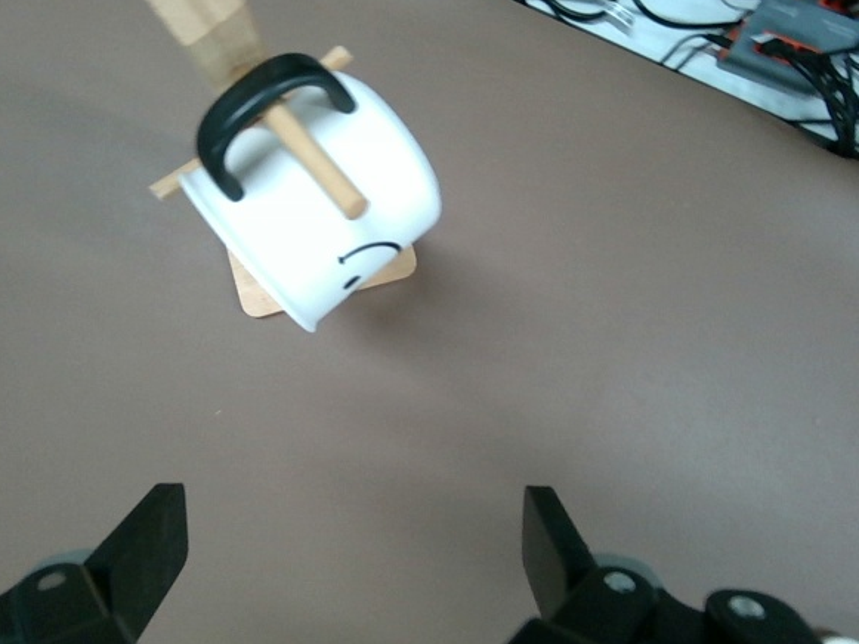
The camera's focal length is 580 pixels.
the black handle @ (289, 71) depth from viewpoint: 20 centimeters
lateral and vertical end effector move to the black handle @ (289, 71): Left 3 centimeters / up 14 centimeters
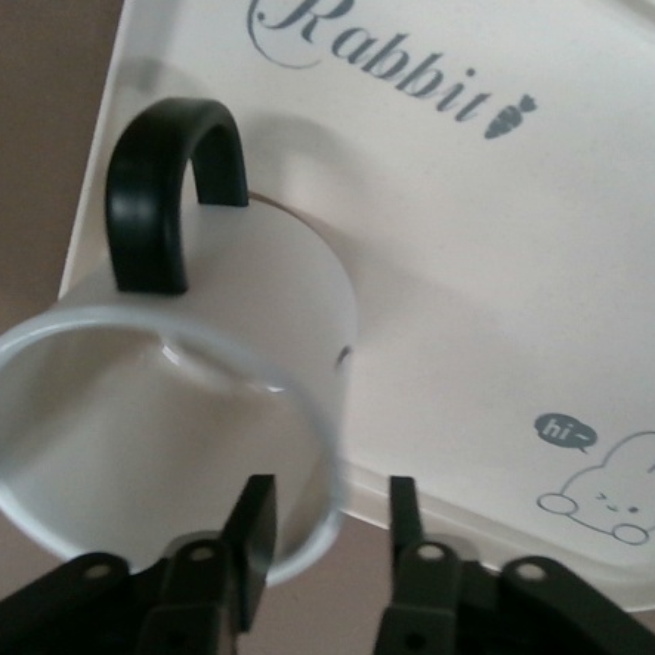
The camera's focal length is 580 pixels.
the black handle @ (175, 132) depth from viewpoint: 12 centimeters
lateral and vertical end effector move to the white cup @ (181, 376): Left 6 centimeters / up 3 centimeters
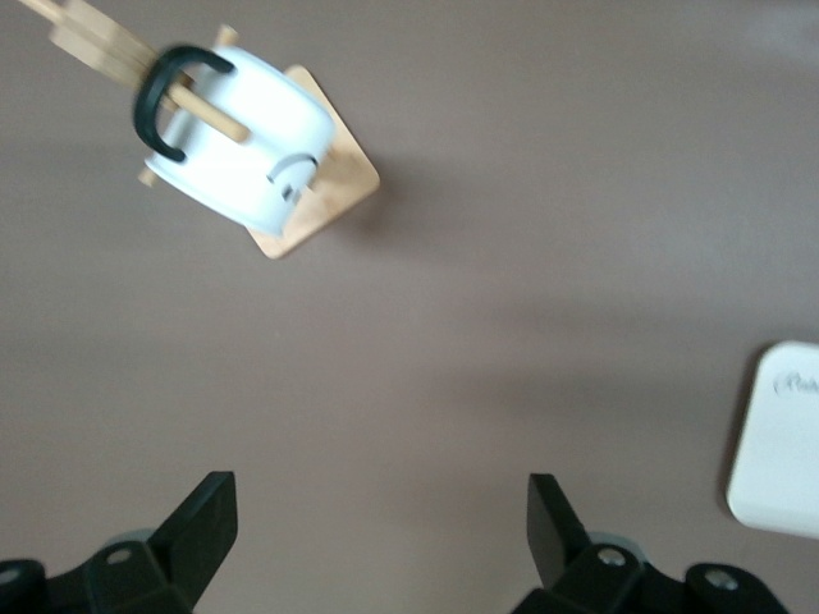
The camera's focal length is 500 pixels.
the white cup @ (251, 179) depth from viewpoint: 30 centimeters
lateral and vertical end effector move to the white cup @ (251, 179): Left 9 centimeters / up 13 centimeters
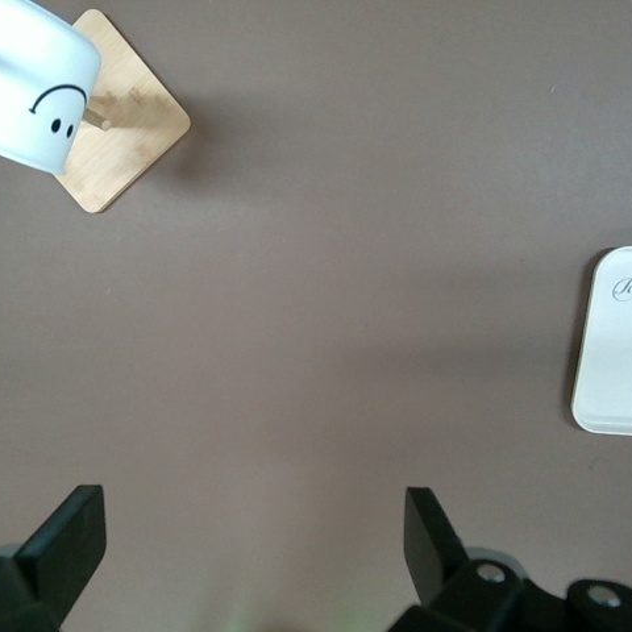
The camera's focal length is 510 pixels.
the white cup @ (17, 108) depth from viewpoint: 30 centimeters
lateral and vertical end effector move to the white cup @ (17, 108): Left 15 centimeters / up 18 centimeters
